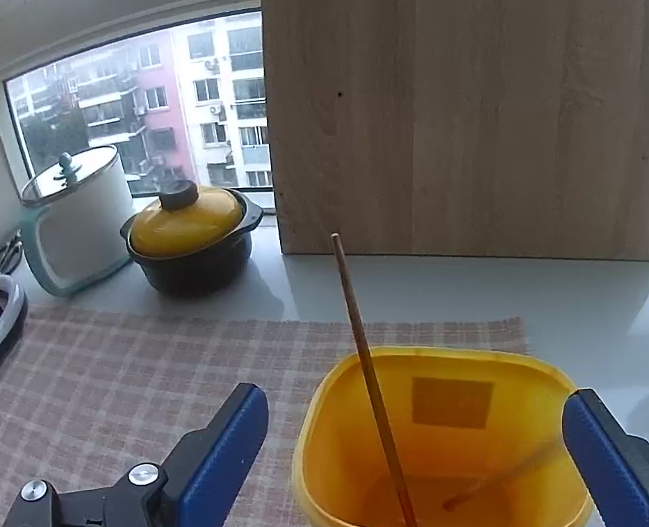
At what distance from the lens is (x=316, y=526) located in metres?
0.165

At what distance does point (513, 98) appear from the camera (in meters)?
0.416

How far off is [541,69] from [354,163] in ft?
0.797

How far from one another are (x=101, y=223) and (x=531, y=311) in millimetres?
565

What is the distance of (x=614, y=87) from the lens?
14.84 inches

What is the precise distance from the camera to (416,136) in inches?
18.18

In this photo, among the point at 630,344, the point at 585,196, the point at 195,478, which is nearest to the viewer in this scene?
the point at 195,478

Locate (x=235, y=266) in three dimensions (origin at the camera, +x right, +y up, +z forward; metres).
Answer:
(-0.110, -0.004, 0.521)

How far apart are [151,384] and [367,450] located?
25.6cm

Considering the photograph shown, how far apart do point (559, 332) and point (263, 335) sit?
0.318 metres

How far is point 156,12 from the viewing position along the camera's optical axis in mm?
475

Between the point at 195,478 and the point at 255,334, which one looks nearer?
the point at 195,478

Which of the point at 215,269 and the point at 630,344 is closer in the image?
the point at 630,344

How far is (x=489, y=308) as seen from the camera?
17.56 inches

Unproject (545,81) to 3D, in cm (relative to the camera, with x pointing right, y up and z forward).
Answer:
(23.6, 20.7, 39.8)

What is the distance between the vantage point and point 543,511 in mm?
207

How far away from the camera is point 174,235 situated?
0.474 meters

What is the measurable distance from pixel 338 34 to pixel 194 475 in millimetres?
451

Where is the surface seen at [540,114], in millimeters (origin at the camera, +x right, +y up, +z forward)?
(237, 173, 417)

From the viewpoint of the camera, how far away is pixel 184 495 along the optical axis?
0.073 m

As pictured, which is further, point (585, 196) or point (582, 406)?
point (585, 196)

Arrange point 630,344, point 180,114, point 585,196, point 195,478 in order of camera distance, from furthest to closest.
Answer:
point 180,114
point 585,196
point 630,344
point 195,478

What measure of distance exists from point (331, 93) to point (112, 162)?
0.325 meters
